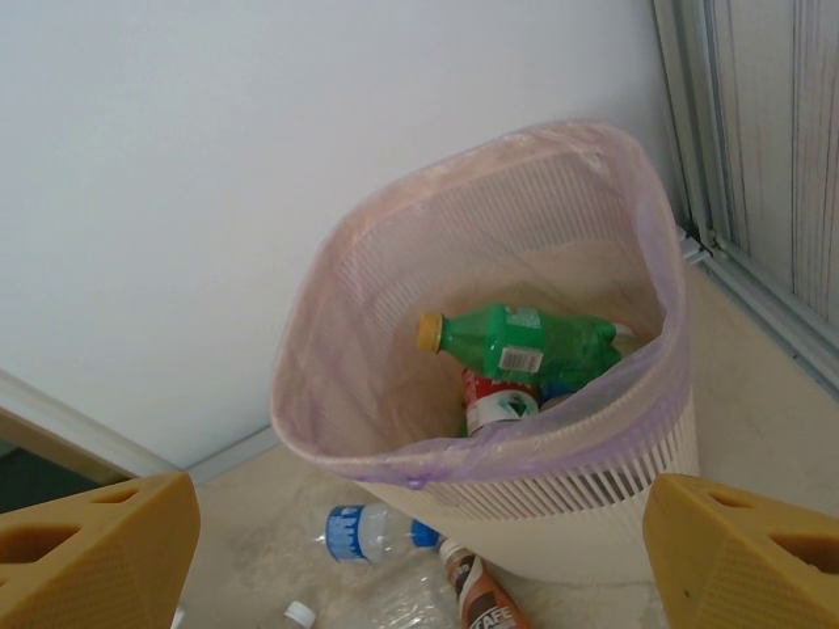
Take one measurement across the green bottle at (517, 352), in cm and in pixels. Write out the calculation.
Actual span ~ 5.7 cm
Edge pixels: (514, 380), (523, 308)
Apparent span = sqrt((523 - 514)**2 + (380 - 308)**2) = 73 px
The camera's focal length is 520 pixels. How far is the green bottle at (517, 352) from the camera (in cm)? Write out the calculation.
Distance = focal length * actual span / apparent span = 520 * 5.7 / 73 = 40.6 cm
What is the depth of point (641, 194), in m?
0.287
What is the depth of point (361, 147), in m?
0.588
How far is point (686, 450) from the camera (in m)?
0.287
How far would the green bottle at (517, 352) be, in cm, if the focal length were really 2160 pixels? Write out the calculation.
Distance = focal length * actual span / apparent span = 2160 * 5.7 / 73 = 168.7 cm
